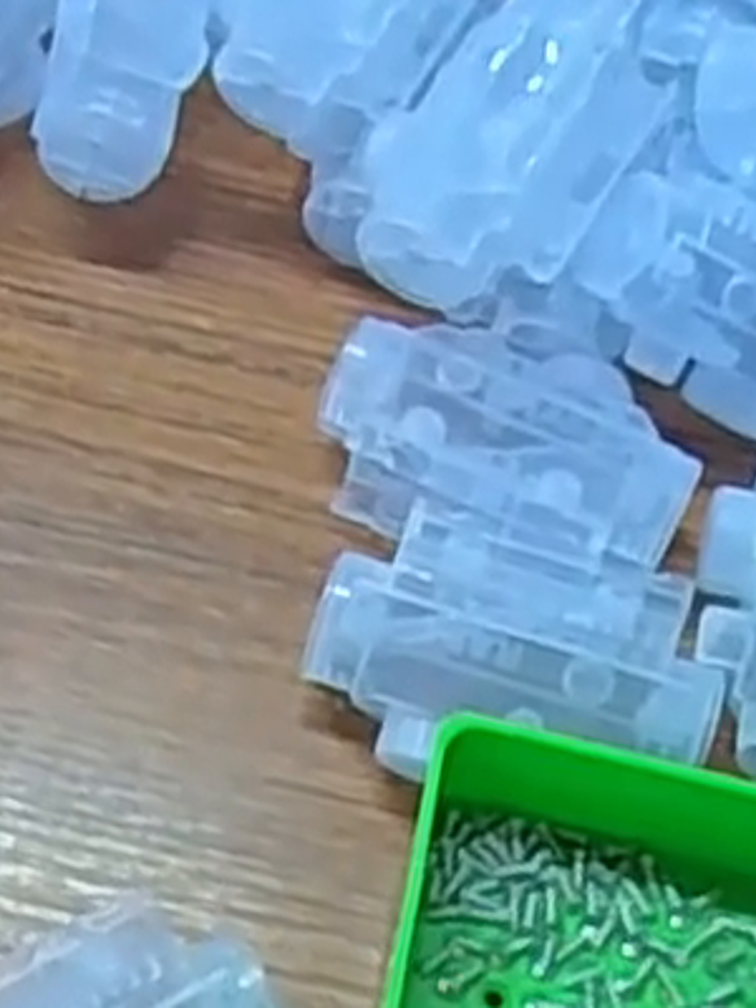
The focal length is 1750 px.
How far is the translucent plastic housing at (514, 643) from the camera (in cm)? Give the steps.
Edges: (315, 607), (715, 731)
True size ≈ 7.3 cm
Size in pixels = √((715 - 315)² + (731 - 607)²) = 419 px
Distance from the camera = focal length × true size / size in pixels = 1750 × 7.3 / 419 = 30.5 cm
